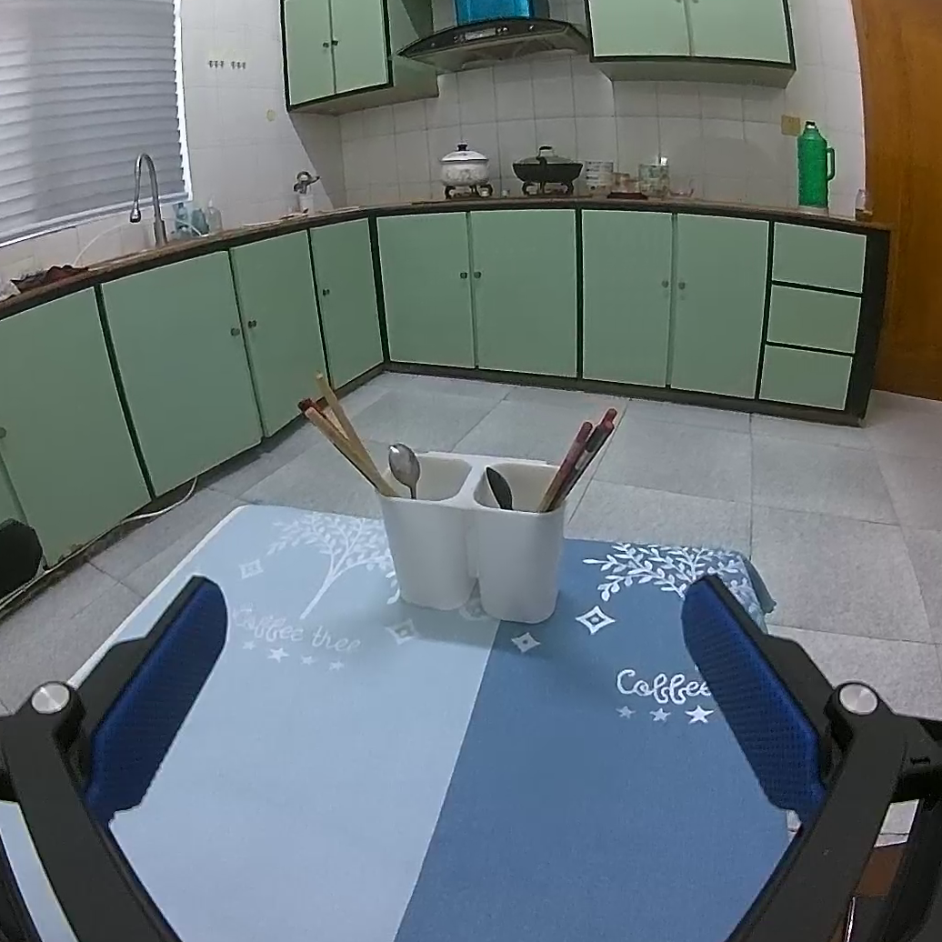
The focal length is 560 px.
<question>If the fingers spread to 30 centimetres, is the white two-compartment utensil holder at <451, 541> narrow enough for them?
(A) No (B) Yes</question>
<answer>(B) Yes</answer>
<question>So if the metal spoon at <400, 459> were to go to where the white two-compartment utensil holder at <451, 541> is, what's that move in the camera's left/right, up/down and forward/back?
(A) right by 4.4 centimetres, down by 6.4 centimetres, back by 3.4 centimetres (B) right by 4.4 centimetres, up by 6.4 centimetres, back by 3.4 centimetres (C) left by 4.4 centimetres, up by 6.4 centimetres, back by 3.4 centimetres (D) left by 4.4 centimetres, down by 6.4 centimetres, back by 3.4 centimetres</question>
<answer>(A) right by 4.4 centimetres, down by 6.4 centimetres, back by 3.4 centimetres</answer>
